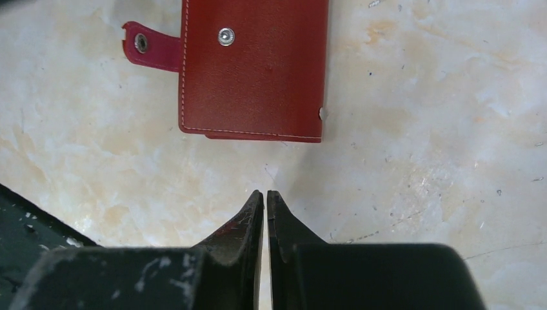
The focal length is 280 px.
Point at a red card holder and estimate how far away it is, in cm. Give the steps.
Position in the image: (246, 56)
Endpoints: (140, 65), (324, 71)
Apparent size = sqrt((324 - 140)^2 + (71 - 65)^2) = 184 px
Physical size: about 9.8 cm
Distance = focal length * physical size / apparent size = 280 * 9.8 / 184 = 14.9 cm
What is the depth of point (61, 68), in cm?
20.2
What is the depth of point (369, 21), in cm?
14.9
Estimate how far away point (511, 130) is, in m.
0.139
